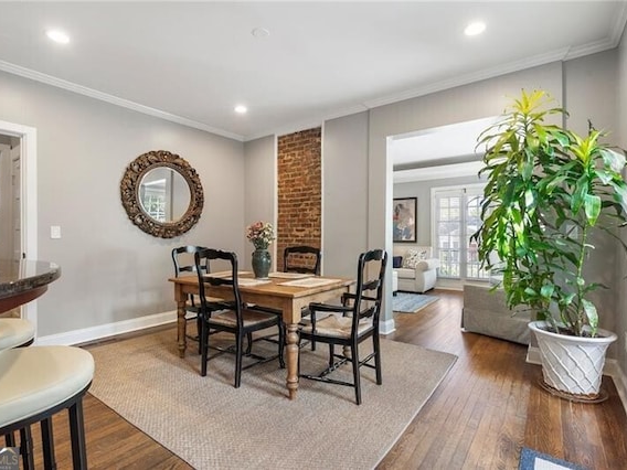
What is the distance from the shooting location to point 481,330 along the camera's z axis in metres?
3.72

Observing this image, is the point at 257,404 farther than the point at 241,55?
No

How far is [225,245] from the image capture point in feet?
16.2

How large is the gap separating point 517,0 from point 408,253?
528 cm

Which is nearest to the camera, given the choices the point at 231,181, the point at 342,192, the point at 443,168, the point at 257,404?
the point at 257,404

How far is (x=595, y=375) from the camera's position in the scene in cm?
227

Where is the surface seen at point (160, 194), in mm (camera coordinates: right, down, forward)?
(-1900, -500, 4119)

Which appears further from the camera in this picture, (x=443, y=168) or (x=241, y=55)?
(x=443, y=168)

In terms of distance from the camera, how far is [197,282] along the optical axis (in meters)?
2.74

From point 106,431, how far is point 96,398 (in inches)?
18.0

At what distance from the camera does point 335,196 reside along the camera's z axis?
423 centimetres

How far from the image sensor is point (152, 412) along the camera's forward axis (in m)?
2.06

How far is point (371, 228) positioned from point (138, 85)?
2893 mm

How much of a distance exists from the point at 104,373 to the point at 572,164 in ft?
12.1

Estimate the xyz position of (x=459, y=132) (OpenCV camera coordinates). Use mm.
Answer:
(2109, -1478, 4938)

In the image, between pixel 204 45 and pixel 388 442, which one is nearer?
pixel 388 442

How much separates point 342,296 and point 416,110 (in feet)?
7.14

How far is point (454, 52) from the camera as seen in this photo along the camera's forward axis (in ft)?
9.32

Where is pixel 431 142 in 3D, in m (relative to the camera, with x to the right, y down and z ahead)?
(1.89, -1.49, 5.50)

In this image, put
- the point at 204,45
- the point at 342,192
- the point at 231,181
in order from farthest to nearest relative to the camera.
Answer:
the point at 231,181 > the point at 342,192 > the point at 204,45

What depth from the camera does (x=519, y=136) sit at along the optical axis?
2.56 m

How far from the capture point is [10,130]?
2.96 m

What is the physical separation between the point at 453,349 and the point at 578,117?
2.27 meters
